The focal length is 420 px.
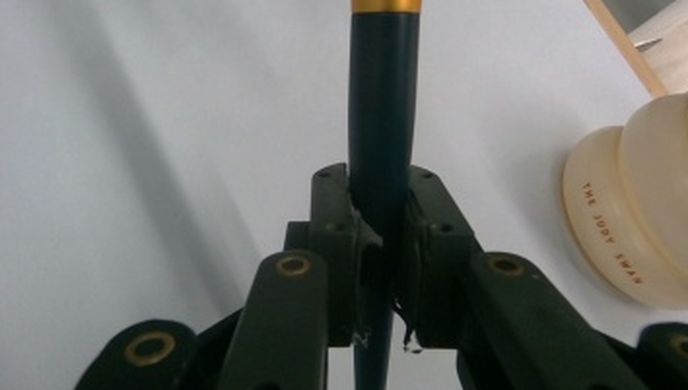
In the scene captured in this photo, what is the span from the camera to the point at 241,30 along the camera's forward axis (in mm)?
182

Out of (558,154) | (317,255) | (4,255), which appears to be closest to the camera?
(317,255)

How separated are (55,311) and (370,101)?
0.349 feet

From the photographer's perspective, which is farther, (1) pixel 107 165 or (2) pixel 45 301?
(1) pixel 107 165

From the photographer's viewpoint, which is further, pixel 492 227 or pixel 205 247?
pixel 492 227

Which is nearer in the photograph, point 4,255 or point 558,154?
point 4,255

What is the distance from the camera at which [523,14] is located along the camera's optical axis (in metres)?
0.299

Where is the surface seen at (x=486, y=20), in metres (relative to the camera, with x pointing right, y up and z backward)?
(0.093, 0.114, -0.274)

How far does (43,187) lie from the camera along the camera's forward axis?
126 millimetres

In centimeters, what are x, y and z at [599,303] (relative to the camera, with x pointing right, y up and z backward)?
(12.9, -5.5, -21.7)

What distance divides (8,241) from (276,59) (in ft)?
0.393

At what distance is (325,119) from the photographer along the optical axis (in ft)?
0.604

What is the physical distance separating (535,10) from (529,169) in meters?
0.149

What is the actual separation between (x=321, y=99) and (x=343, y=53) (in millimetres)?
33

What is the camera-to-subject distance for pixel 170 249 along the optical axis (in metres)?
0.136

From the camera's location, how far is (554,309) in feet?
0.203

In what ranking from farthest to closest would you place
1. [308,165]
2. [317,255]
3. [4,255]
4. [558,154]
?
[558,154] → [308,165] → [4,255] → [317,255]

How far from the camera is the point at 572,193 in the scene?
221 mm

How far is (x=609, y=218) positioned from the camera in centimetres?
20.5

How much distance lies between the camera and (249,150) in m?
0.162

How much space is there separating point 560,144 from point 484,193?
8.2 centimetres

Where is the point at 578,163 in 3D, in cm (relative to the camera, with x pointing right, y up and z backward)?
(12.4, 1.7, -22.6)

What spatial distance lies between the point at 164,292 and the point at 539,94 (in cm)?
24.5
